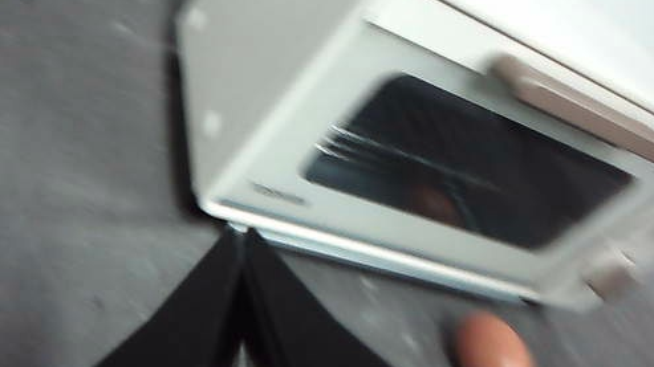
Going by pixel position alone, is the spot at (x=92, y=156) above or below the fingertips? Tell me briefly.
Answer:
In the shot, the spot at (x=92, y=156) is above the fingertips.
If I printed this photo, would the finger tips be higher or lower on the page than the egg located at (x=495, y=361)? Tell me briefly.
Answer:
In the photo, the finger tips appear higher than the egg located at (x=495, y=361).
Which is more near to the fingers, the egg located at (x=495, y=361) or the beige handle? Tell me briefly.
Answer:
Nearer: the beige handle
